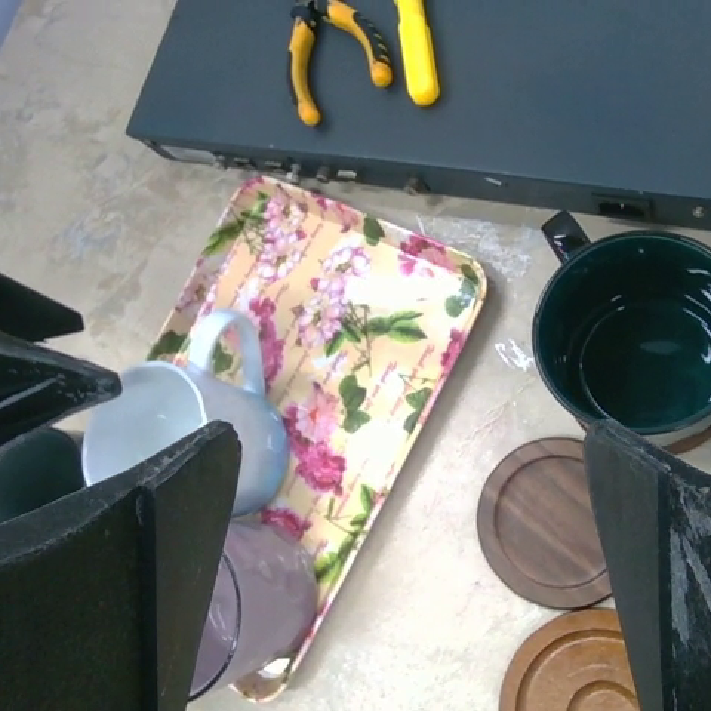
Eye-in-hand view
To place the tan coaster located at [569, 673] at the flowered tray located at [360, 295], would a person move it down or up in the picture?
up
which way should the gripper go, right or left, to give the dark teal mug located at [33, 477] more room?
right
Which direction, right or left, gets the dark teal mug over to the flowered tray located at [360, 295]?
right
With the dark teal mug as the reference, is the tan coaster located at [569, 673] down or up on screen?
down
